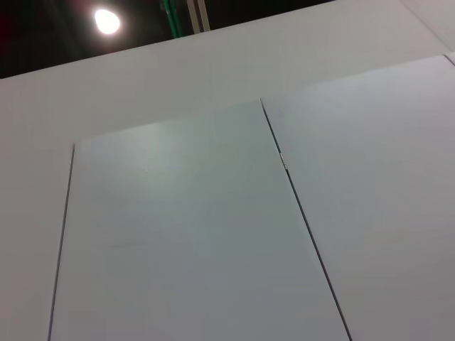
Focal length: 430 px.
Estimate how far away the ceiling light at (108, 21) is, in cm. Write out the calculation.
True size ~ 15.7 cm
Opposite edges: (95, 21), (119, 21)
Size in pixels = 119 - 95 = 24 px
Distance = focal length * true size / size in pixels = 430 * 15.7 / 24 = 281.3 cm
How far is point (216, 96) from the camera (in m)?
0.962
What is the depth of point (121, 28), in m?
2.935
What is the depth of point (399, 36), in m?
1.017
